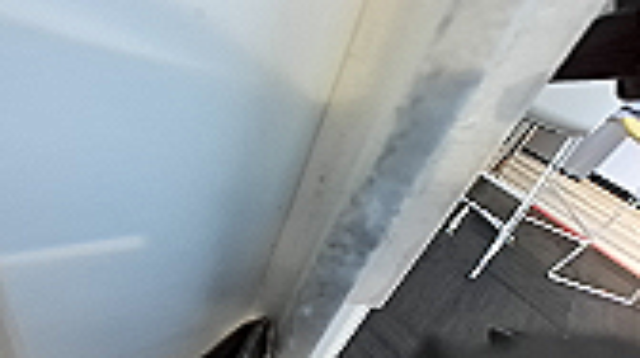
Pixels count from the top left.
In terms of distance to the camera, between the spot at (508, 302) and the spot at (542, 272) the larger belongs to the spot at (542, 272).
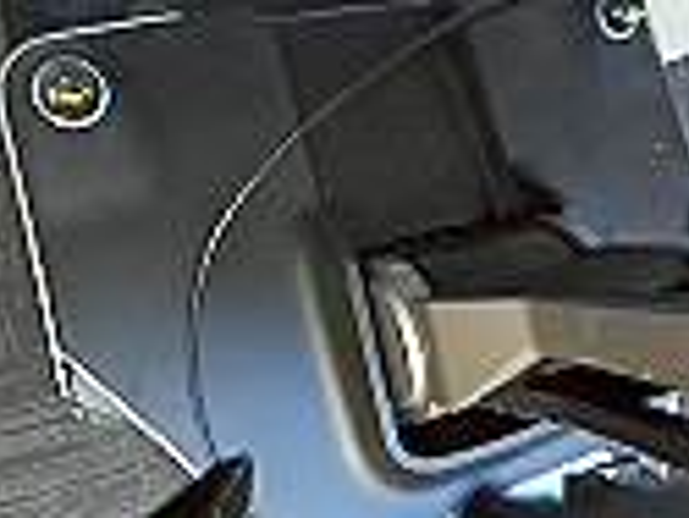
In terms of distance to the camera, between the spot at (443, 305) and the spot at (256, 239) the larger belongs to the spot at (256, 239).
